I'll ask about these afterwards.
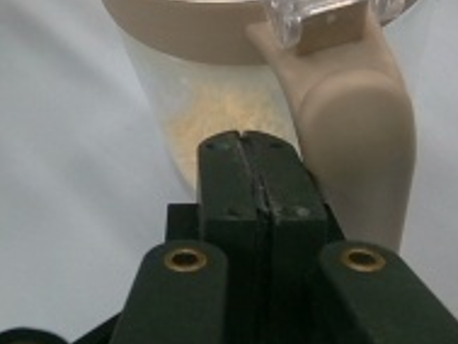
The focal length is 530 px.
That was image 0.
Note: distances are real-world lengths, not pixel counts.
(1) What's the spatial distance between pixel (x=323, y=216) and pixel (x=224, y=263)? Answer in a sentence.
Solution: The actual distance between pixel (x=323, y=216) and pixel (x=224, y=263) is close to 16 mm.
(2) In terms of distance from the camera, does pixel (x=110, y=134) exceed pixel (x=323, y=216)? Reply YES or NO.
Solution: YES.
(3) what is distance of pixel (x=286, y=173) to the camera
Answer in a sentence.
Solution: As far as I can tell, pixel (x=286, y=173) is 87 mm from the camera.
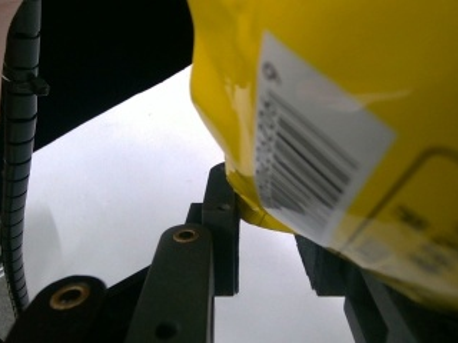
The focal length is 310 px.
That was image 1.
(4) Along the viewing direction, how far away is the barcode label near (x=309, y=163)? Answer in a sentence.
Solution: The photo places the barcode label near (x=309, y=163) at a depth of 54 mm.
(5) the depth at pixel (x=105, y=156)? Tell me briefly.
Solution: Pixel (x=105, y=156) sits 346 mm from the camera.
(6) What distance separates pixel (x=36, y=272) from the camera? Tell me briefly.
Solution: The photo places pixel (x=36, y=272) at a depth of 271 mm.
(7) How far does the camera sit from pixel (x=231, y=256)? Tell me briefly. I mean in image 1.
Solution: The distance from the camera to pixel (x=231, y=256) is 81 mm.
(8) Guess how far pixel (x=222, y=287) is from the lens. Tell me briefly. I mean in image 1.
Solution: Pixel (x=222, y=287) appears at a camera distance of 83 mm.
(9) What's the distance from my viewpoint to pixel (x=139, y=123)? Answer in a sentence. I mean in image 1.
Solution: Relative to the camera, pixel (x=139, y=123) sits at a depth of 369 mm.
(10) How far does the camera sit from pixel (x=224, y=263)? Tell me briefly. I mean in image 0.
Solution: In camera coordinates, pixel (x=224, y=263) has a depth of 70 mm.
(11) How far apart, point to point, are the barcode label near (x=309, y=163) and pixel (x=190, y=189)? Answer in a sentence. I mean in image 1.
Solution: The barcode label near (x=309, y=163) and pixel (x=190, y=189) sit about 239 mm from each other.
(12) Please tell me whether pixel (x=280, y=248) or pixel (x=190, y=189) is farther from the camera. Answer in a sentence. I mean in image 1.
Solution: Between pixel (x=280, y=248) and pixel (x=190, y=189), the greater distance from the camera belongs to pixel (x=190, y=189).
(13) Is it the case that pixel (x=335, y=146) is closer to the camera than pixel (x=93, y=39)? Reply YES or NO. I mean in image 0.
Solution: YES.
